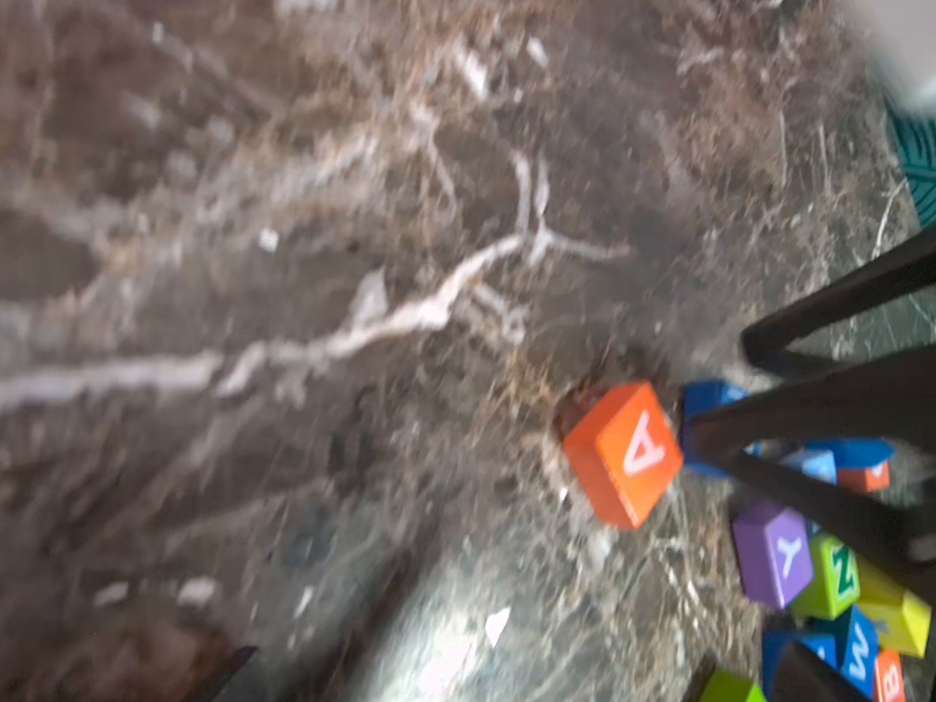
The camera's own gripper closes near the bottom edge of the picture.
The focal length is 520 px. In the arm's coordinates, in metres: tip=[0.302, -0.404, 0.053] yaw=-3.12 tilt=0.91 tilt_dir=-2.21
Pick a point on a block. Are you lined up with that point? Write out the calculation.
Block: at (620, 449)
Going straight down, the gripper lands at: (429, 634)
Error right in the picture ≈ 0.050 m
Error up in the picture ≈ 0.042 m
Picture right, in the arm's axes = (cos(yaw), sin(yaw)) = (cos(-3.12), sin(-3.12)) = (-1.000, -0.022)
Picture up, in the arm's axes = (-sin(yaw), cos(yaw)) = (0.022, -1.000)
Move = error right × picture right + error up × picture up = 0.050 × (-1.000, -0.022) + 0.042 × (0.022, -1.000) = (-0.049, -0.043) m
New position = tip + move = (0.302, -0.404) + (-0.049, -0.043) = (0.253, -0.447) m
Length of the move = √((-0.049)² + (-0.043)²) = 0.065 m
Lined up (within 0.02 m)? 0.065 ≥ 0.02, so no
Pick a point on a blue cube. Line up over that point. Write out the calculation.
Blue cube: at (855, 631)
Going straight down, the gripper lands at: (429, 634)
Error right in the picture ≈ 0.198 m
Error up in the picture ≈ -0.025 m
Picture right, in the arm's axes = (cos(yaw), sin(yaw)) = (cos(-3.12), sin(-3.12)) = (-1.000, -0.022)
Picture up, in the arm's axes = (-sin(yaw), cos(yaw)) = (0.022, -1.000)
Move = error right × picture right + error up × picture up = 0.198 × (-1.000, -0.022) + (-0.025) × (0.022, -1.000) = (-0.199, 0.021) m
New position = tip + move = (0.302, -0.404) + (-0.199, 0.021) = (0.103, -0.383) m
Length of the move = √((-0.199)² + 0.021²) = 0.200 m
Lined up to begin with (within 0.02 m)? 0.200 ≥ 0.02, so no
